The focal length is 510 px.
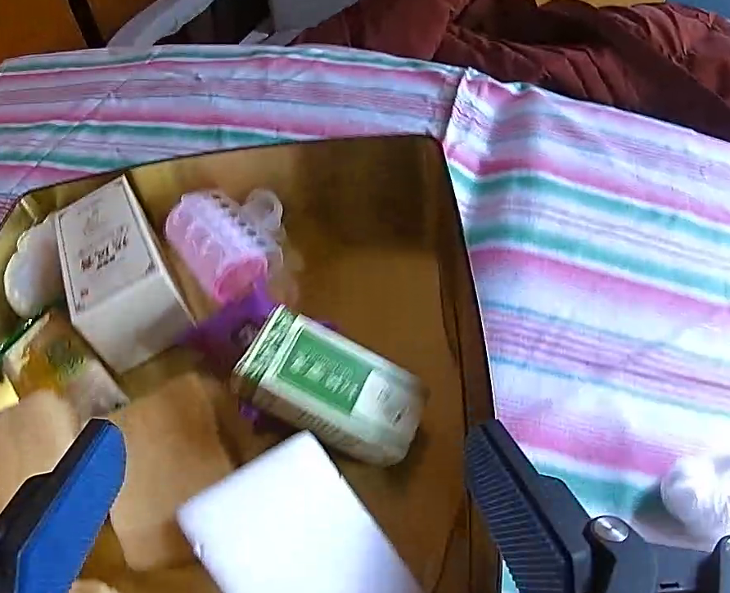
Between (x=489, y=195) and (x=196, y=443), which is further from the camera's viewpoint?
(x=489, y=195)

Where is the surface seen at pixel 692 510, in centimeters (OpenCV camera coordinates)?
(13.9, 8.7, 16.3)

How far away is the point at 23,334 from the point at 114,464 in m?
0.202

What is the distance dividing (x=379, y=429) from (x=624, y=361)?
13.6 centimetres

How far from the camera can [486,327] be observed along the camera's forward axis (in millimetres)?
246

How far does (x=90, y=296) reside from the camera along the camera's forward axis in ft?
0.701

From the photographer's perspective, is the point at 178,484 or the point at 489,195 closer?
the point at 178,484

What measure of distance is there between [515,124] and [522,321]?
0.570 ft

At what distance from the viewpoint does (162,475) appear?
0.568 ft

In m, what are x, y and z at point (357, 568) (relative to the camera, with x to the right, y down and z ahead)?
(0.000, 0.091, 0.151)

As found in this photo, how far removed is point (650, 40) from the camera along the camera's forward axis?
395 mm

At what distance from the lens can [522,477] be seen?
9.3 cm

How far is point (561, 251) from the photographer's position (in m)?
0.272

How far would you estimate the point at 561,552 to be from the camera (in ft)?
0.236

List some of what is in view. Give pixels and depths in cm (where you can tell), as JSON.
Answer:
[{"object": "pink roller", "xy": [222, 245], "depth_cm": 24.9}, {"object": "white block", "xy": [313, 571], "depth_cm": 14.8}, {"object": "brown garment", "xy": [590, 48], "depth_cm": 41.6}, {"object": "crumpled white ball", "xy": [714, 493]}, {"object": "striped cloth", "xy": [672, 285], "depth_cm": 25.4}, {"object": "tin", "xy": [468, 285], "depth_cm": 19.8}]

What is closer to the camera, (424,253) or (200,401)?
(200,401)

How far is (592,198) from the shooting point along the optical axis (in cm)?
29.5

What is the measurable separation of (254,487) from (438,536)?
81 mm
